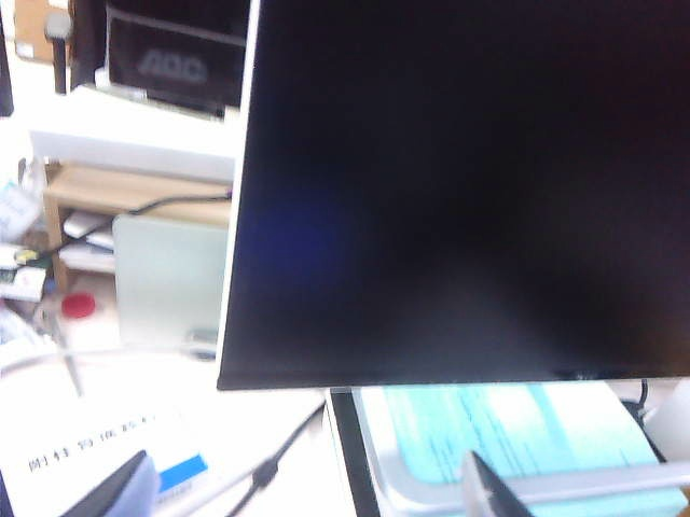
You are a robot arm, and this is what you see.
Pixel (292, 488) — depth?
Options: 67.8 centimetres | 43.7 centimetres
43.7 centimetres
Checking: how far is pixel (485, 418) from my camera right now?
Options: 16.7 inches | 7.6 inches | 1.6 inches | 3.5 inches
16.7 inches
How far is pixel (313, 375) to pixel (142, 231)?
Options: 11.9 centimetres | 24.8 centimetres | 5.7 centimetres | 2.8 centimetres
24.8 centimetres
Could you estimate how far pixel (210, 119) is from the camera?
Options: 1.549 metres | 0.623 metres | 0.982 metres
0.623 metres
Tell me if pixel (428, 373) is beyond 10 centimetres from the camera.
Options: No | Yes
Yes
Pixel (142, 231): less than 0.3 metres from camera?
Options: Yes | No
No
